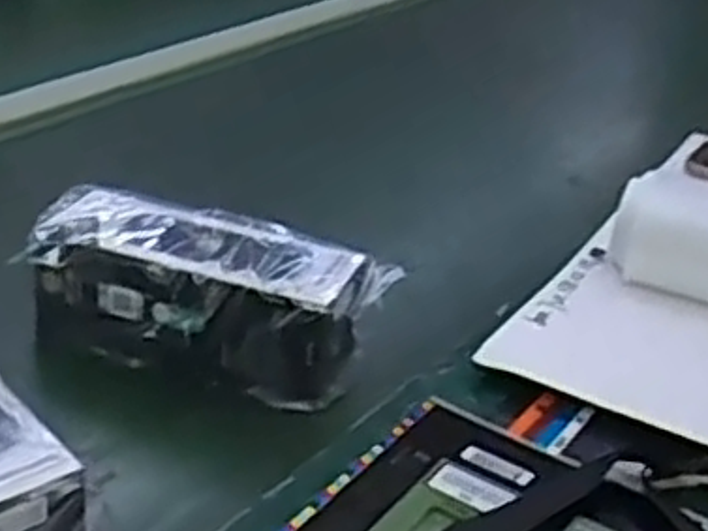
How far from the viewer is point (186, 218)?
0.780m

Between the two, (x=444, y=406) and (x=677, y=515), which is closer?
(x=677, y=515)

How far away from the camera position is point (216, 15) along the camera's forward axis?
2.057 metres

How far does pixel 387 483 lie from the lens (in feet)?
2.172

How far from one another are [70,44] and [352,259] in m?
1.407

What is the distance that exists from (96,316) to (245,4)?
54.71 inches

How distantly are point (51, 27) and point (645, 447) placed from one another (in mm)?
1571

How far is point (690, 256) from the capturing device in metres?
0.867

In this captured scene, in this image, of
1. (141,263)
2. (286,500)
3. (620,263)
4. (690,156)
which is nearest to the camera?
(286,500)

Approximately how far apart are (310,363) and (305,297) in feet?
0.157

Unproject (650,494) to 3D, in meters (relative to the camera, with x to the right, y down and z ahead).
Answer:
(0.167, 0.129, 0.660)

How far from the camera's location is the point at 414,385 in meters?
0.735

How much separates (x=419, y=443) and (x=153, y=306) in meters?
0.192

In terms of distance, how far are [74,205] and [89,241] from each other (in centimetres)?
3.8

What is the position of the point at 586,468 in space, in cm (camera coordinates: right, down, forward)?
(13.5, 11.7, 67.9)

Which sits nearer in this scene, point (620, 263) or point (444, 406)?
point (444, 406)

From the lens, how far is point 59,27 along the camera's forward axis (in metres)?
1.999

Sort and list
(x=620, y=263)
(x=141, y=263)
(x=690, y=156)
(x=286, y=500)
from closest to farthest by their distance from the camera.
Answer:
1. (x=286, y=500)
2. (x=141, y=263)
3. (x=620, y=263)
4. (x=690, y=156)

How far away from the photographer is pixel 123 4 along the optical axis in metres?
2.029

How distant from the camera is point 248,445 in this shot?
0.789 m

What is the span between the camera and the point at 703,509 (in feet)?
2.164

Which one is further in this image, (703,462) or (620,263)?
(620,263)

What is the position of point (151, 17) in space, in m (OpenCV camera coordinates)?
(-0.357, -0.436, 2.052)
